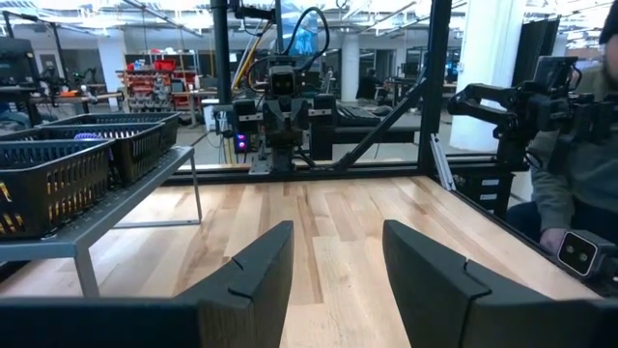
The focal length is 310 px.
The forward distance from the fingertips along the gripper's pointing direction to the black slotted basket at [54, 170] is 4.6 inches.
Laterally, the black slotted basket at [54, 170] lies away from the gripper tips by 7.8 inches to the left.
